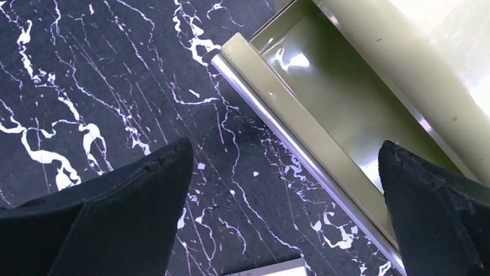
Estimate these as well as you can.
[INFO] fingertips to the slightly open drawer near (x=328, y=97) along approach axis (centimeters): 6
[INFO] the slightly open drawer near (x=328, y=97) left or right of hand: right
